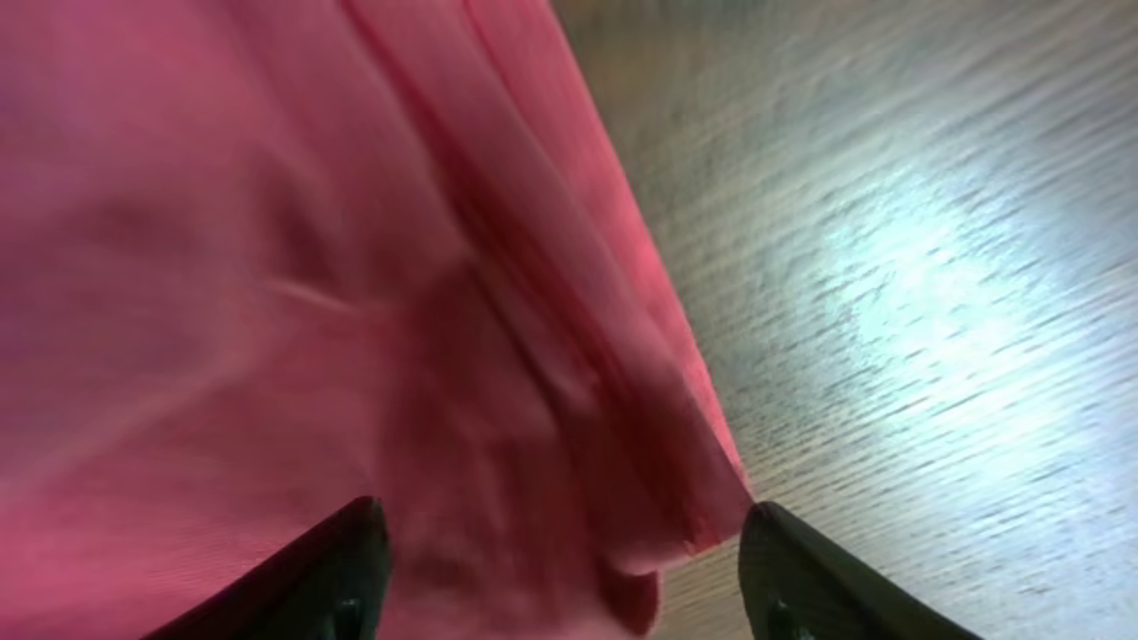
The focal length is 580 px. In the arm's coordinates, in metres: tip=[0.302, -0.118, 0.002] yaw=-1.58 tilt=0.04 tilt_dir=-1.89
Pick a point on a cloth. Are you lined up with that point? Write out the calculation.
Cloth: pixel (342, 308)
Where the gripper would land: (560, 467)
Gap right in the picture ≈ -0.036 m
Gap up in the picture ≈ 0.033 m
Picture right, in the arm's axes = (cos(yaw), sin(yaw)) = (cos(-1.58), sin(-1.58)) = (-0.009, -1.000)
Picture up, in the arm's axes = (-sin(yaw), cos(yaw)) = (1.000, -0.009)
Move = gap right · picture right + gap up · picture up = -0.036 · (-0.009, -1.000) + 0.033 · (1.000, -0.009) = (0.033, 0.036) m
New position = tip + move = (0.302, -0.118) + (0.033, 0.036) = (0.335, -0.082) m
Distance to move = √(0.033² + 0.036²) = 0.049 m
Lined up (within 0.02 m)? 0.049 ≥ 0.02, so no
